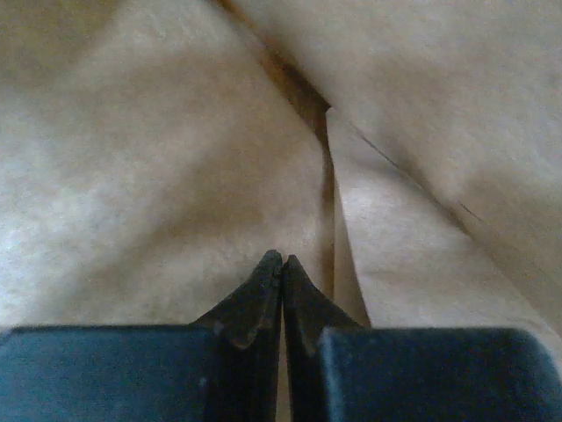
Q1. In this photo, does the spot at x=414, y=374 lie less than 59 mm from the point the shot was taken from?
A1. Yes

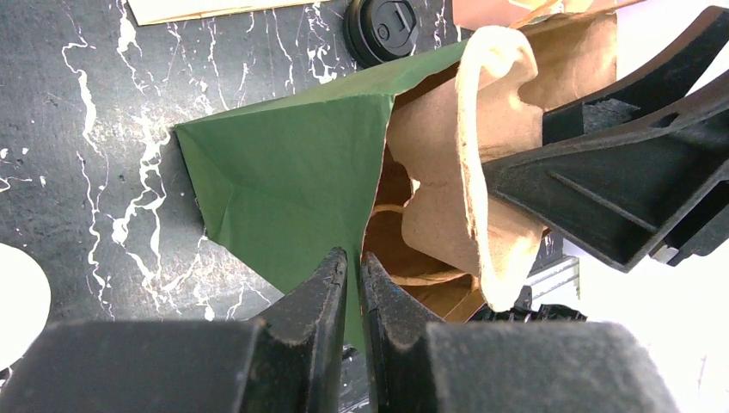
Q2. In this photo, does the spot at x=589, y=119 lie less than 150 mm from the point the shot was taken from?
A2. No

